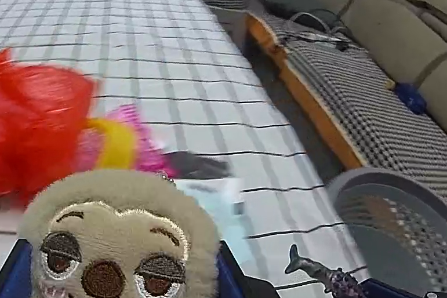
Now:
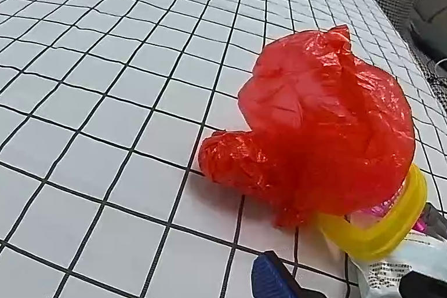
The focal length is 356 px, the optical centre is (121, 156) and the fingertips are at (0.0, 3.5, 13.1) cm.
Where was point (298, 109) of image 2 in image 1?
out of view
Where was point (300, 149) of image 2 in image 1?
[10, 146]
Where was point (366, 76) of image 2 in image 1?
[25, 75]
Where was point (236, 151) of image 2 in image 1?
out of view
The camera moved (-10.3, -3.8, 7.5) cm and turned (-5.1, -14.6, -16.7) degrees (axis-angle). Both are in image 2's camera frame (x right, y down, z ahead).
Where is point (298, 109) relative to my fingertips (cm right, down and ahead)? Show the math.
Same point in image 1: out of view, so can't triangulate
Depth ≈ 15.9 cm
Right of the camera ≈ 8.7 cm
Down from the camera ≈ -2.3 cm
From the fingertips = (right, down, depth) - fingertips = (8.7, -2.3, 15.9) - (0.0, 3.5, 13.1) = (8.7, -5.8, 2.8) cm
Is that point where the fingertips would close? no
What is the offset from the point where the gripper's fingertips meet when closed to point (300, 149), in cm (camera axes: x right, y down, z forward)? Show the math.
Same point in image 1: (10, 146)
Lens distortion: too large to triangulate
Depth ≈ 17.0 cm
Right of the camera ≈ 9.3 cm
Down from the camera ≈ -0.4 cm
From the fingertips = (right, down, depth) - fingertips = (9.3, -0.4, 17.0) - (0.0, 3.5, 13.1) = (9.3, -3.9, 3.9) cm
Is that point where the fingertips would close? no
